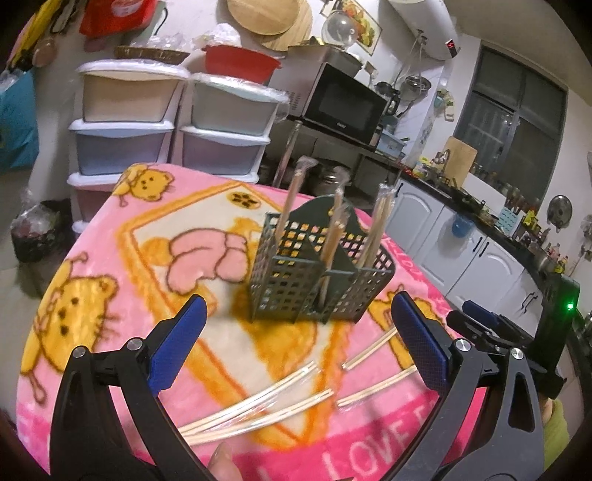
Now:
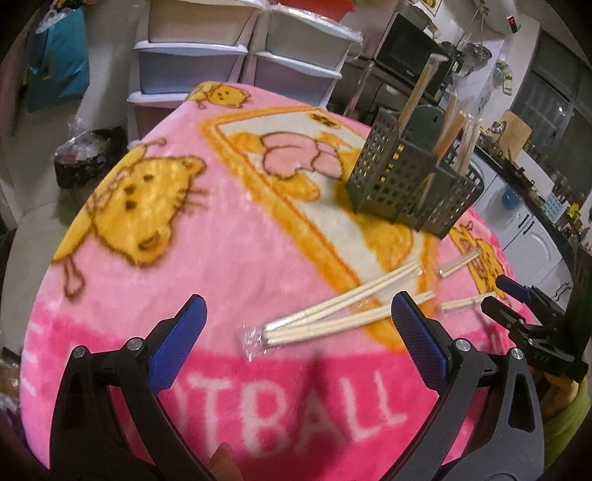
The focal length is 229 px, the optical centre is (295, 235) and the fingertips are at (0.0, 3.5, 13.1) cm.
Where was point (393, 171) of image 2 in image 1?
[278, 284]
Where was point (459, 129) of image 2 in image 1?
[341, 232]
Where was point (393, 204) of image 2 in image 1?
[289, 308]
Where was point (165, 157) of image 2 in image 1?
[86, 277]
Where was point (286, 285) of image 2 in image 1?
[179, 402]
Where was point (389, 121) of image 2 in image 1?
[269, 233]
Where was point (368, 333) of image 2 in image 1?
[251, 438]
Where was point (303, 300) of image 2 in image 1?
[193, 414]
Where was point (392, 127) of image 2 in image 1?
[270, 240]
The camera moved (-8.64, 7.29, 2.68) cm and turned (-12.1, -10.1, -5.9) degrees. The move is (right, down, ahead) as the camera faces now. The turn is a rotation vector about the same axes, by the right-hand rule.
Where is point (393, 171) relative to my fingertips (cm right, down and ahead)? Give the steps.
In image 1: (278, 284)
Lens distortion: too large to triangulate
Depth by eye ≈ 23.2 cm
Right of the camera ≈ 11.0 cm
Down from the camera ≈ -7.2 cm
Offset = (right, down, depth) − fingertips = (11.0, -7.2, 23.2) − (0.0, 3.5, 13.1) = (11.0, -10.7, 10.1) cm
If I closed now, would that point be between the fingertips? no
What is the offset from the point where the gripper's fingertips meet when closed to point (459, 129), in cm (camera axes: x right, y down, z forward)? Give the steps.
In image 1: (341, 232)
Lens distortion: too large to triangulate
Depth by eye ≈ 16.8 cm
Right of the camera ≈ 16.6 cm
Down from the camera ≈ -10.7 cm
Offset = (right, down, depth) − fingertips = (16.6, -10.7, 16.8) − (0.0, 3.5, 13.1) = (16.6, -14.2, 3.7) cm
If I closed now, would that point be between the fingertips? no
